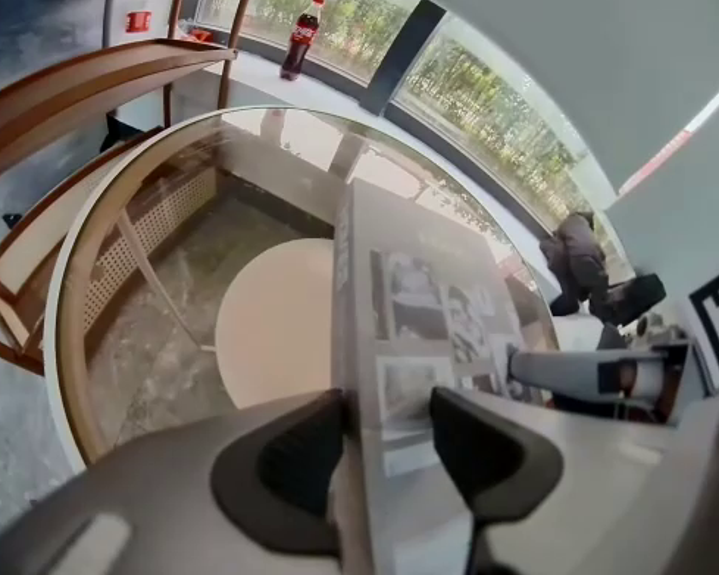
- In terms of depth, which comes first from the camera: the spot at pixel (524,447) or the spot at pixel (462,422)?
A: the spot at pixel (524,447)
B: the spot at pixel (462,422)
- A
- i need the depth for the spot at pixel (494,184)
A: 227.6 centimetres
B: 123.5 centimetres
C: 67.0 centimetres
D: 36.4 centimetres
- C
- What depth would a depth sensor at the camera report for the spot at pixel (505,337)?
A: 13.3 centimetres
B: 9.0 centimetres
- A
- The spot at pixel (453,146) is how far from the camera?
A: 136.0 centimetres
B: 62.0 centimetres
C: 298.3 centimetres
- B
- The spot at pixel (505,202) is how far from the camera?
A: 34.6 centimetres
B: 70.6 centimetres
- B
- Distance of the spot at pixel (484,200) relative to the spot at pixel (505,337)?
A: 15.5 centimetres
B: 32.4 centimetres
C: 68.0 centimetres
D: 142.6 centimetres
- C
